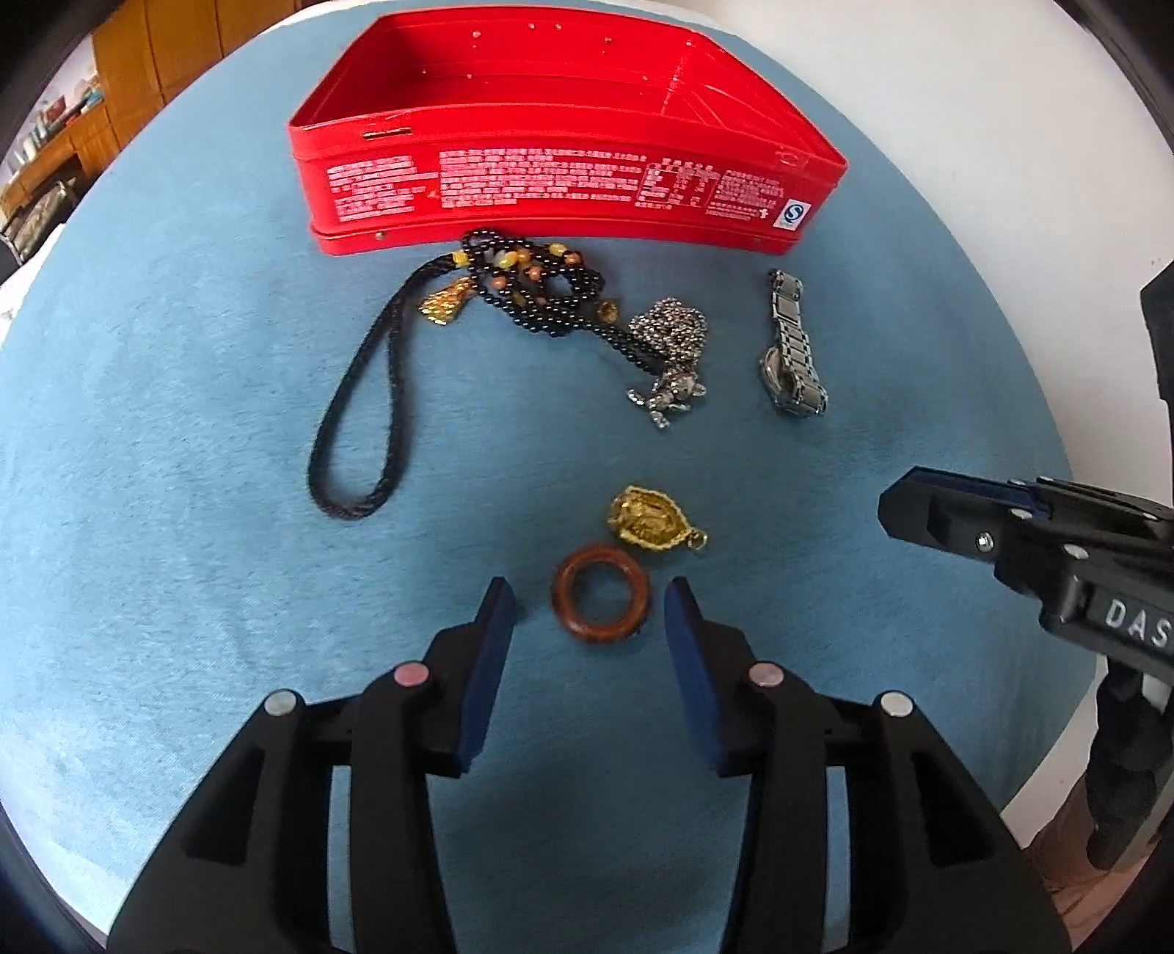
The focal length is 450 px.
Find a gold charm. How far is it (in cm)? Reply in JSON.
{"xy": [646, 518], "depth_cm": 13.5}
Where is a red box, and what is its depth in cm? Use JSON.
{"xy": [540, 120], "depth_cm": 11.9}
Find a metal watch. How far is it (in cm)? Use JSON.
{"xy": [797, 392], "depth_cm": 15.7}
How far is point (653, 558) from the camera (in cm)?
13.7
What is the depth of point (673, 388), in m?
0.15
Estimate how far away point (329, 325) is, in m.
0.14
